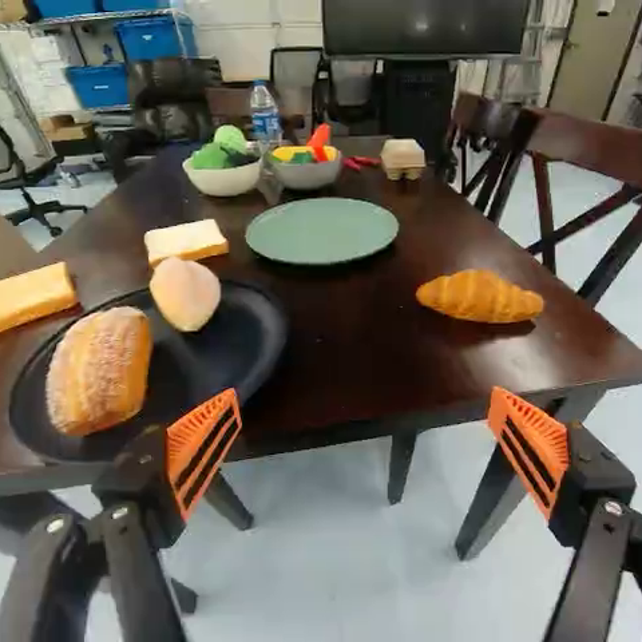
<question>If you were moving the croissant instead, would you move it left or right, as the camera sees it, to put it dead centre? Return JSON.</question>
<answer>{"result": "left"}</answer>
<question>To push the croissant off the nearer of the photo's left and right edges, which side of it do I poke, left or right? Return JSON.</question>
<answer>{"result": "left"}</answer>
